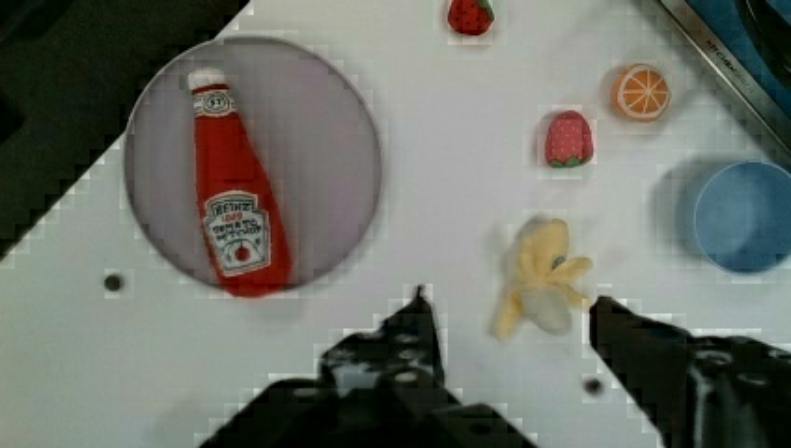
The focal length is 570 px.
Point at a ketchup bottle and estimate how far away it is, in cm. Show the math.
Location: (245, 260)
Opposite edges: (197, 70), (261, 294)
Size in pixels = √((261 − 197)² + (294 − 70)²) = 233 px
Actual size ≈ 23.4 cm
Distance = focal length × actual size / size in pixels = 570 × 23.4 / 233 = 57.2 cm
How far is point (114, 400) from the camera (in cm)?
57.6
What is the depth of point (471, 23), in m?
0.582
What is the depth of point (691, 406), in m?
0.125
